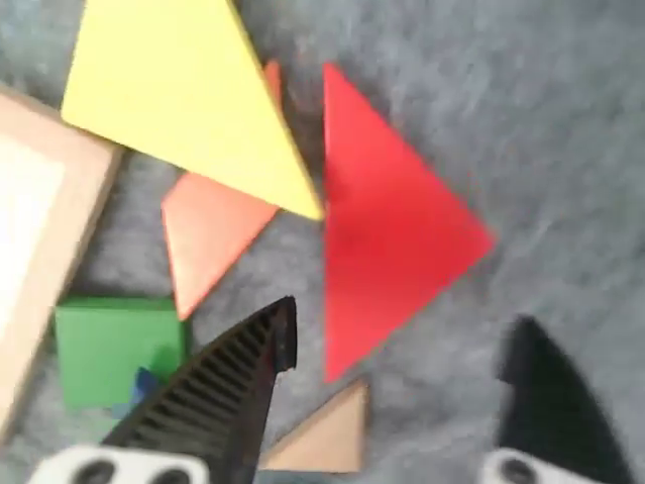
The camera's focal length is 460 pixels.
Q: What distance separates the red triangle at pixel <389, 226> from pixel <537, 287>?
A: Around 54 mm
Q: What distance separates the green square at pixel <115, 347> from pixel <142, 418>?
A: Around 63 mm
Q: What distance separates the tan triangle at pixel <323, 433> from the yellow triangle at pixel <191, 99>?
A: Around 112 mm
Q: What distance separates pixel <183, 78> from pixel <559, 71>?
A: Around 99 mm
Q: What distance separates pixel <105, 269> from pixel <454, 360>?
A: Around 115 mm
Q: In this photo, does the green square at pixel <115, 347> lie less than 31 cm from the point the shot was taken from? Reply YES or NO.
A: YES
